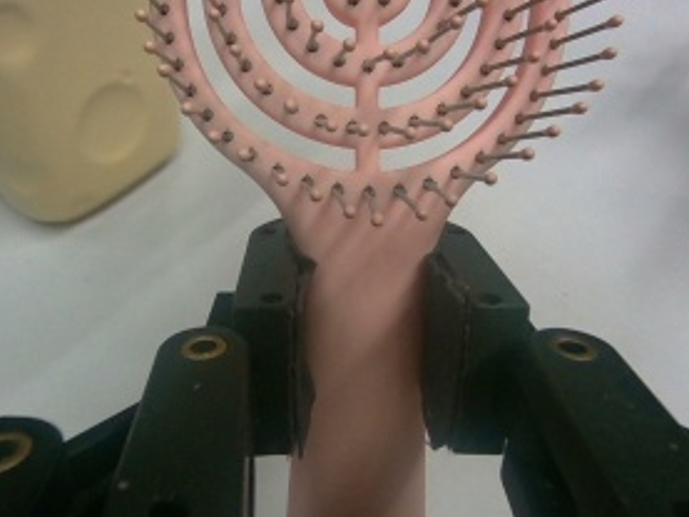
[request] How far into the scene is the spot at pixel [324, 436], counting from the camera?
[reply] 9 cm
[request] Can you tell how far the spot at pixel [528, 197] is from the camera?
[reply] 26 cm
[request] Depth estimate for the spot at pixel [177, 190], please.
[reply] 24 cm
